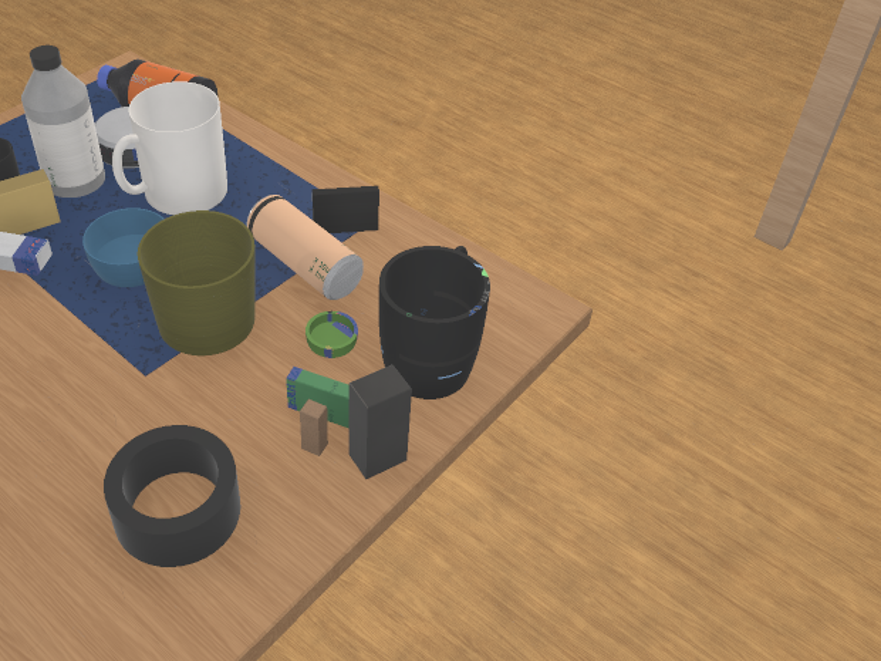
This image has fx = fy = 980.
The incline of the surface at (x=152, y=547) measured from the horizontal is 90°.
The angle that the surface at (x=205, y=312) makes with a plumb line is 4°.
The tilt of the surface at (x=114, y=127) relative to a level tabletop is 0°.
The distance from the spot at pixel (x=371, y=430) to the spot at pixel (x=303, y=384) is 10 centimeters.
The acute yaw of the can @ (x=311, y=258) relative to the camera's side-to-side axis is 45°.
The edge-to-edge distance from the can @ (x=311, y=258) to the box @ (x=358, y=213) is 1 centimeter.
